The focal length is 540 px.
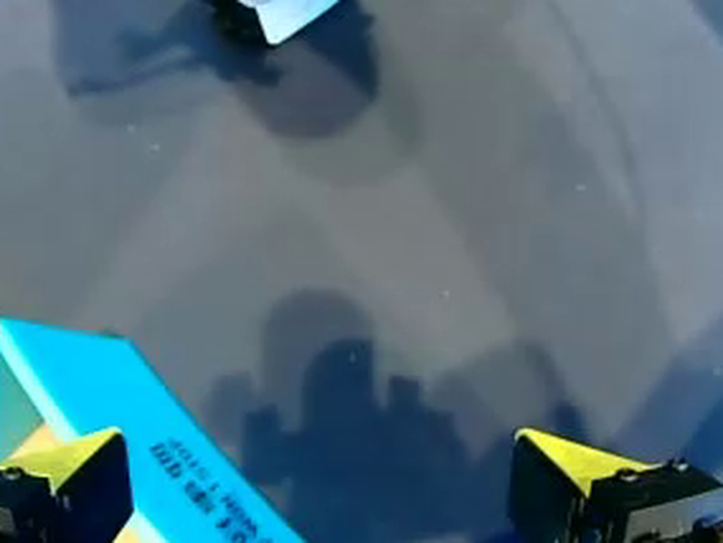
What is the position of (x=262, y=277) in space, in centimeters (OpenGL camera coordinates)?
(-6.3, -0.4, -34.0)

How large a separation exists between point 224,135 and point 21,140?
17.2cm

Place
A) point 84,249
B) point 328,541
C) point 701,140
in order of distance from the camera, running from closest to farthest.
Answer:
point 328,541, point 84,249, point 701,140

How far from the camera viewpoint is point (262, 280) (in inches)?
13.37

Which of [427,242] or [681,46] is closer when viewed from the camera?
[427,242]

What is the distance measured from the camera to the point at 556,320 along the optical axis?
34.0 cm

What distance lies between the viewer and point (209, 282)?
1.110 feet

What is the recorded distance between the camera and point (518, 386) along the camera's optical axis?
332 millimetres

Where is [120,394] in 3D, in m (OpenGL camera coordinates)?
(-0.124, -0.066, -0.255)

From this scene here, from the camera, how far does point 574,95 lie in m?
0.370

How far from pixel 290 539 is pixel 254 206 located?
0.214 m

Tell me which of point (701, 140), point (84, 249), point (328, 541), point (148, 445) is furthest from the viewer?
point (701, 140)

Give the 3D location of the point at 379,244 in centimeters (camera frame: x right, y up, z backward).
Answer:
(1.2, 1.7, -34.6)

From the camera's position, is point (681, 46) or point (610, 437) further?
point (681, 46)

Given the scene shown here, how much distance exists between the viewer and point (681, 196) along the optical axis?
359 millimetres

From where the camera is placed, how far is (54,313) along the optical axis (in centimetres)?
33.0

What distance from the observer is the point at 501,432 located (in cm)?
32.6

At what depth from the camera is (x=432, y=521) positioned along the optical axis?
1.033 ft

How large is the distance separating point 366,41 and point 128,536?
1.274ft

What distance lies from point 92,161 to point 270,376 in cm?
20.3

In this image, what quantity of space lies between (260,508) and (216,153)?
0.235 meters

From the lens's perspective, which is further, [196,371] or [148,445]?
[196,371]

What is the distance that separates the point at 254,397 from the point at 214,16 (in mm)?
284
